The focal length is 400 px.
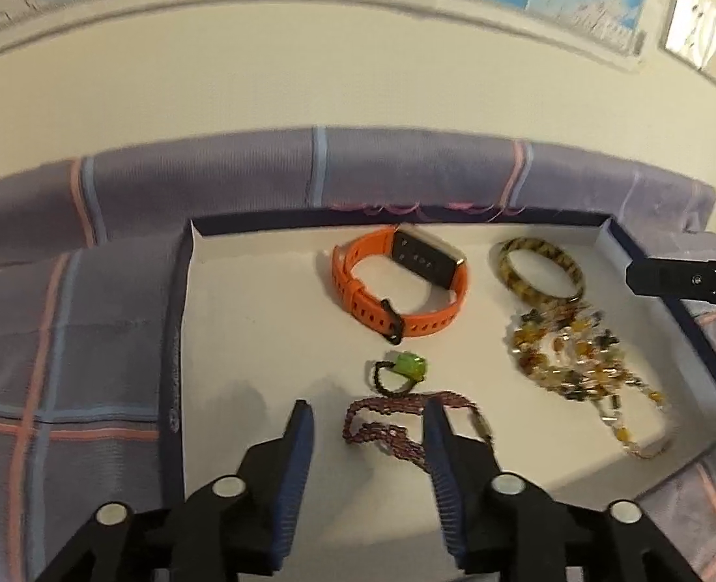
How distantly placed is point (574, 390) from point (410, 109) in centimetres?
22.0

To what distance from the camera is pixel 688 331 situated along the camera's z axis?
0.646 ft

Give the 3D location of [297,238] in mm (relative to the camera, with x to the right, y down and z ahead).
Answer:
(-33, -29, 218)

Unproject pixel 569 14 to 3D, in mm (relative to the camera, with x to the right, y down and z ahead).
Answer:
(167, -226, 232)

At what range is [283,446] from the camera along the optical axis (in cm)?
9.4

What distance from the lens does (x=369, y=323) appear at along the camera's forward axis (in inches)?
7.55

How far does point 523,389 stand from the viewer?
7.07 inches

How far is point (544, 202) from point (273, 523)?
0.345 meters

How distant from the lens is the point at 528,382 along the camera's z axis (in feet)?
0.599

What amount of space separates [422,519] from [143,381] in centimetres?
13.3

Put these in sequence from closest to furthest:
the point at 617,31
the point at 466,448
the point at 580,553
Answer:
the point at 580,553 < the point at 466,448 < the point at 617,31

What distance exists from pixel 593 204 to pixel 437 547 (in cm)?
35.6

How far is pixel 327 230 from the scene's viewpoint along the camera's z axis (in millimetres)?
220

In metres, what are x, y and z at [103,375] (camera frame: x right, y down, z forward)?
(-0.119, 0.038, 0.157)

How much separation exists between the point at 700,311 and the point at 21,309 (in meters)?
0.483

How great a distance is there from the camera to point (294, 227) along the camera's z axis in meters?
0.216

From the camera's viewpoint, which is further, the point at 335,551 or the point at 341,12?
the point at 341,12

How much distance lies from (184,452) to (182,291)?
0.235 ft

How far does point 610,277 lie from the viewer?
253 millimetres

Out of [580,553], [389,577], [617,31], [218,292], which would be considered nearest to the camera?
[580,553]

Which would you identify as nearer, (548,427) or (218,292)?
(548,427)

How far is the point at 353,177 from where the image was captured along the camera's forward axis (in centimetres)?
27.4

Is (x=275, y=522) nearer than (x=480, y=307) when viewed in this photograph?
Yes
